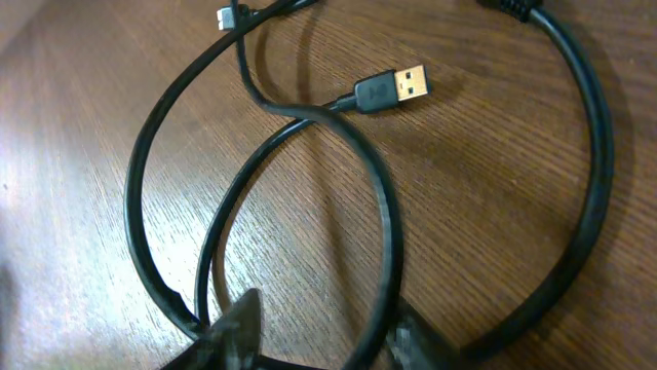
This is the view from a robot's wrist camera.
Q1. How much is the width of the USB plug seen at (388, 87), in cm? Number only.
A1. 1.5

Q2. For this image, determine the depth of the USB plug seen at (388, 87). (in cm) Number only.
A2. 14.1

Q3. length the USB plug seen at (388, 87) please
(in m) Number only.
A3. 0.031

